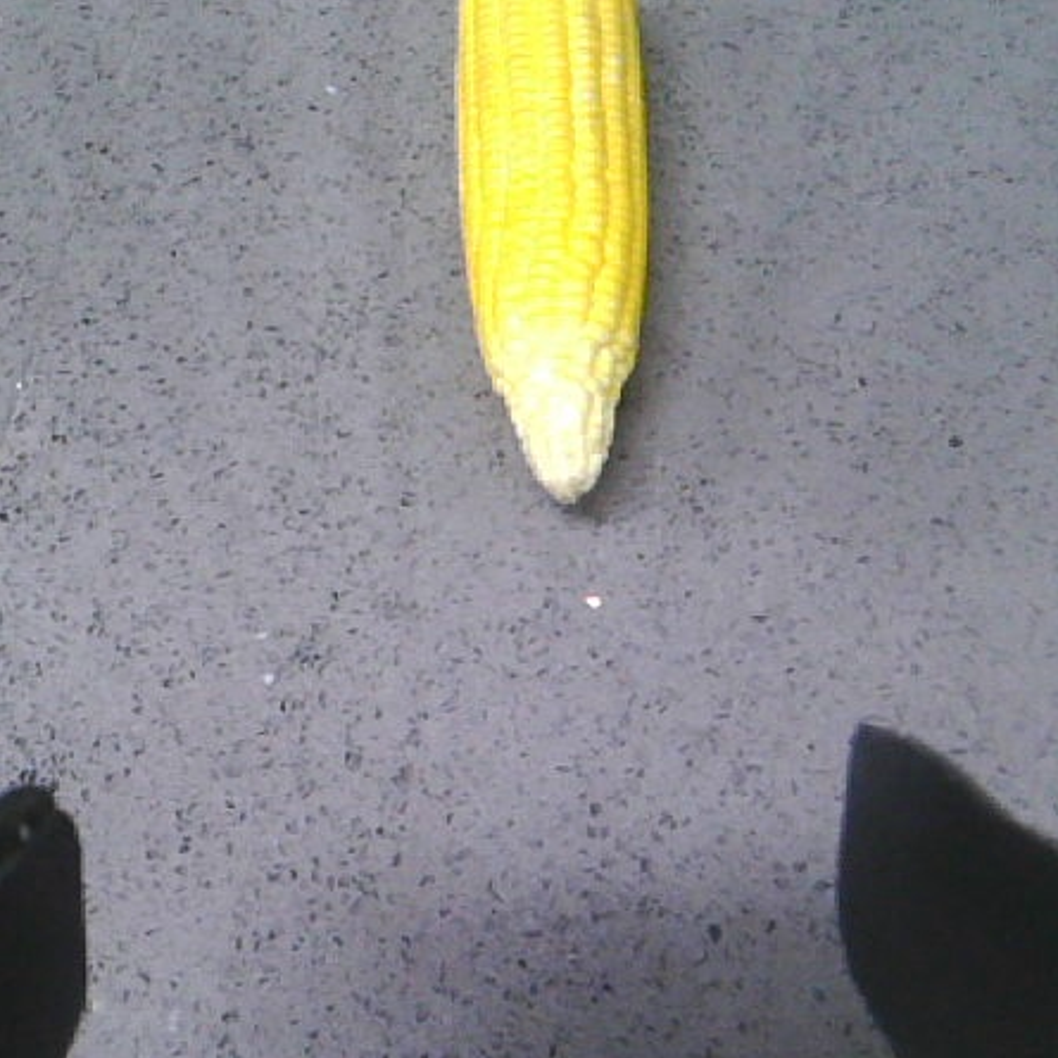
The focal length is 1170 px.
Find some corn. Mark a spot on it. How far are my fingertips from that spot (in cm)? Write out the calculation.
Where the fingertips would meet: at (476, 862), depth ≈ 11.7 cm
Corn: at (552, 70), depth ≈ 29.3 cm
Forward = object depth - fingertip depth = 29.3 - 11.7 = 17.6 cm
Right of the fingertips ≈ 2.3 cm
Down from the fingertips ≈ -14.9 cm
Distance = √(forward² + right² + down²) = √(17.6² + 2.3² + (-14.9)²) = 23.2 cm
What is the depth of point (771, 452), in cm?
29.3
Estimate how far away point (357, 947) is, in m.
0.235
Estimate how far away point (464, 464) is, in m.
0.291
